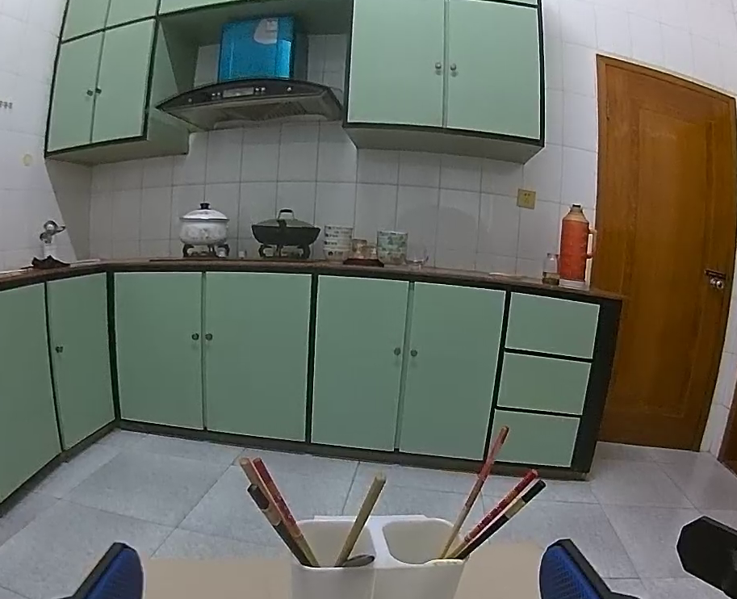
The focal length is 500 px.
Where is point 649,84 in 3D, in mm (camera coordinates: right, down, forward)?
(1464, -1216, 2146)

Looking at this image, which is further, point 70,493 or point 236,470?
point 236,470

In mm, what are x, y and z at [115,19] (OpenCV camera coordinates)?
(-1199, -1486, 1970)

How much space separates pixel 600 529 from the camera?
1.496 m

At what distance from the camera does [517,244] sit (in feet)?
7.656

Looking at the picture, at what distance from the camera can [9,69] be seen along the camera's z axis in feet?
5.681

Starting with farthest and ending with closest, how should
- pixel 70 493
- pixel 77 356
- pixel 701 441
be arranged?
pixel 701 441
pixel 77 356
pixel 70 493

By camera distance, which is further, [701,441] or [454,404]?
[701,441]

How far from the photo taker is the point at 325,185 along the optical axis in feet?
7.908

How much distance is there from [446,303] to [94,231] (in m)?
2.051

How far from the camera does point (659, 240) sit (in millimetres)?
2234

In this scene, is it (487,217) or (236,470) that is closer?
(236,470)

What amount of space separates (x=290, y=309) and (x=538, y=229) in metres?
1.258

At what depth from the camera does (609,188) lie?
224.1 cm

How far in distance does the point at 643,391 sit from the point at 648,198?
39.71 inches

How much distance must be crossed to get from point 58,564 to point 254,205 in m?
1.877

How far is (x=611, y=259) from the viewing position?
2.280 metres

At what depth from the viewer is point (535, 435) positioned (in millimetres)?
1861

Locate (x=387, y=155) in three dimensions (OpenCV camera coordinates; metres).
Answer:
(0.099, -0.711, 2.362)

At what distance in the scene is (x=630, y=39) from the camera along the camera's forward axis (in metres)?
2.137

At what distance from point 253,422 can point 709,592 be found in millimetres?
1877

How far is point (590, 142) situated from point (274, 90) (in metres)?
1.503

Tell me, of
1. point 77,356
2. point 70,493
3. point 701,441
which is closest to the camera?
point 70,493
